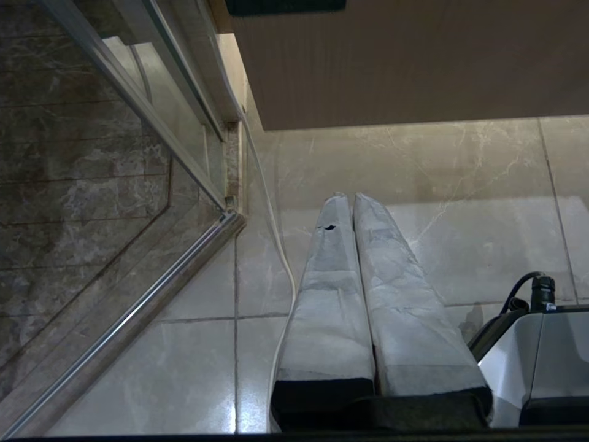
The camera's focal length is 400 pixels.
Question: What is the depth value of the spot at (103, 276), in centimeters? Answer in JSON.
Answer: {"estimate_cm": 68.4}

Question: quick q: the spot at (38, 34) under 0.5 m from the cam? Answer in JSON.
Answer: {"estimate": false}

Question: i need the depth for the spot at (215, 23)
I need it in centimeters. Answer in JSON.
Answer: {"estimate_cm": 56.9}

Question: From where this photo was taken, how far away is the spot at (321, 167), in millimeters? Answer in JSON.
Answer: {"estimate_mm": 746}

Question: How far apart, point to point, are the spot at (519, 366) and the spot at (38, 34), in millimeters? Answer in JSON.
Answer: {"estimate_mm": 1023}

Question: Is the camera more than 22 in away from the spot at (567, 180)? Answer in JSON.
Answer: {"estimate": true}

